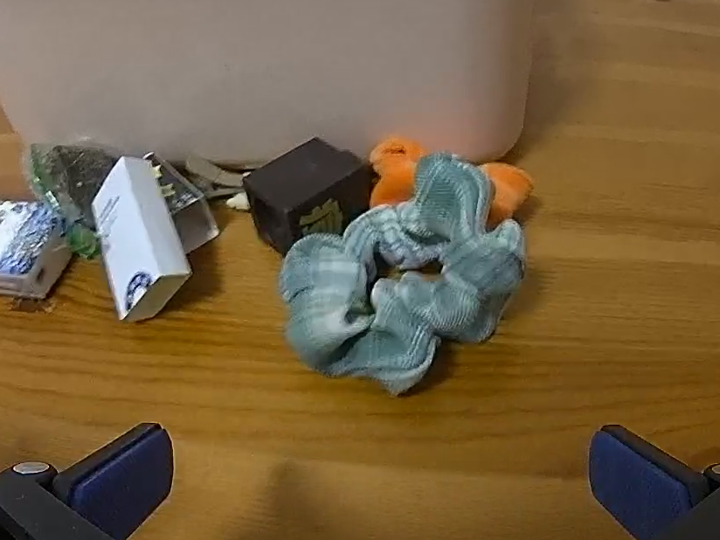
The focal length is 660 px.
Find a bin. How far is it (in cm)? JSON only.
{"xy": [264, 25], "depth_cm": 23.6}
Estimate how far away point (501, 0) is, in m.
0.226
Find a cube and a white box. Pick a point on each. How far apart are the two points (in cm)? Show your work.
Cube: at (308, 196), depth ≈ 24.3 cm
White box: at (137, 235), depth ≈ 23.2 cm
Difference across the image ≈ 6.6 cm
Depth difference = 24.3 − 23.2 = 1.1 cm
Distance = √(difference across the image² + depth difference²) = √(6.6² + 1.1²) = 6.7 cm
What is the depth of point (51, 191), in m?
0.251
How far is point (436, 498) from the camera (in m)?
0.186
